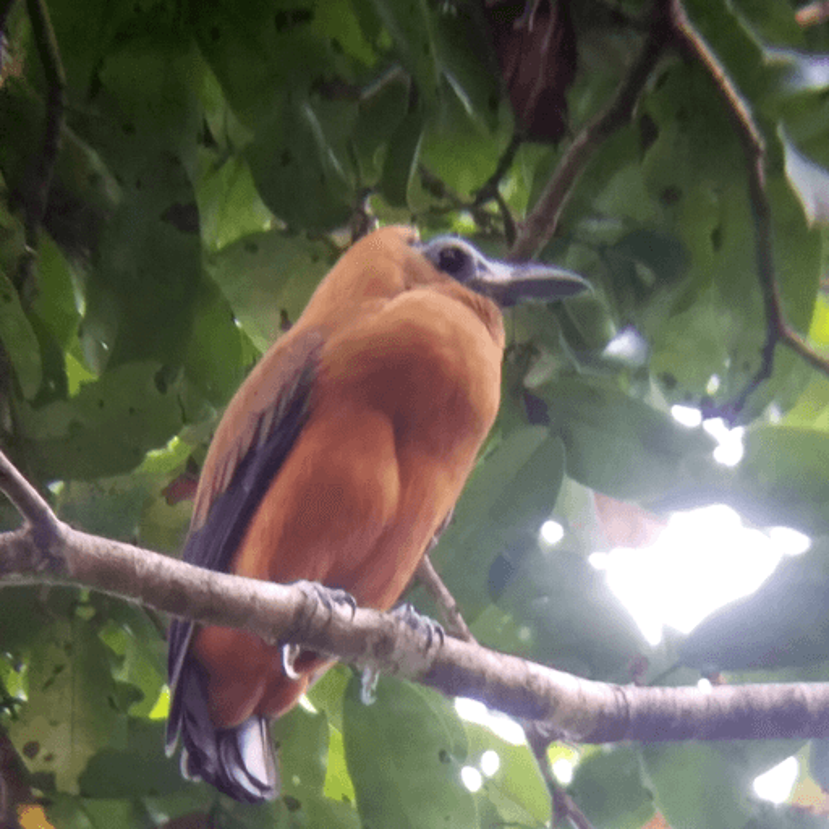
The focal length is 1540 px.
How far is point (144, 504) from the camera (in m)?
0.605
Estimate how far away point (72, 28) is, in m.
0.588
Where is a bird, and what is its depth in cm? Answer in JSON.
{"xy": [337, 473], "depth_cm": 61.4}
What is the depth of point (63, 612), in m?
0.602
